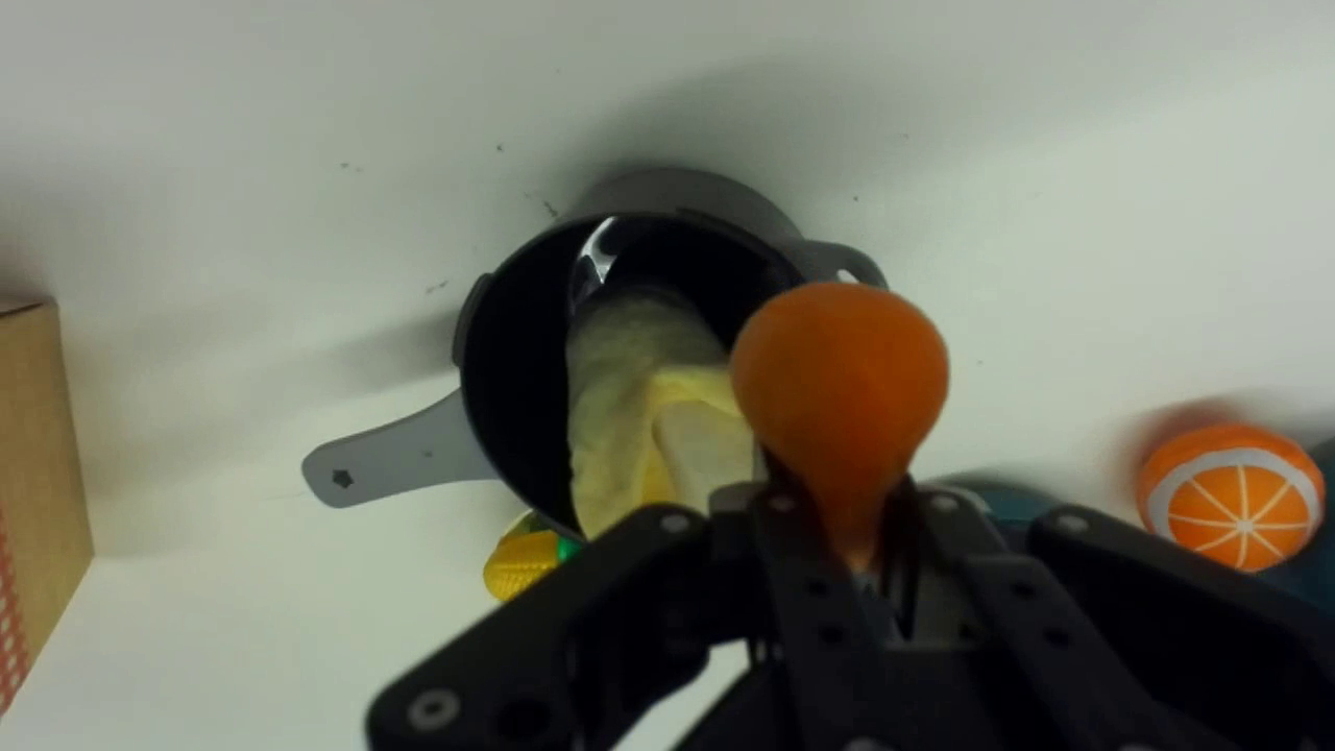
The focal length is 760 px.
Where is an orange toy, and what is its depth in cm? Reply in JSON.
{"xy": [841, 371], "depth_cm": 13.6}
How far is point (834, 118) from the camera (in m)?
0.267
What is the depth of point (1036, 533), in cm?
12.1
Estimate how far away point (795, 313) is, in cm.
14.3
